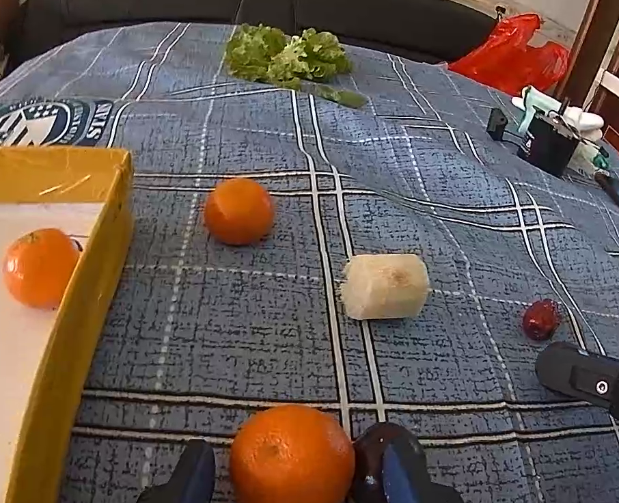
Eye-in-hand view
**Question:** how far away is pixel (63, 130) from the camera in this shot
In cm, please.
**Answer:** 27.8cm

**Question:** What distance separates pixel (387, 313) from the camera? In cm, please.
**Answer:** 17.7cm

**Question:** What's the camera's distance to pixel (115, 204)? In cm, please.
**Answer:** 16.1cm

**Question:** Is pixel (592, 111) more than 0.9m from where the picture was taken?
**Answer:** yes

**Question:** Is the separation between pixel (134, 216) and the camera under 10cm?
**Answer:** no

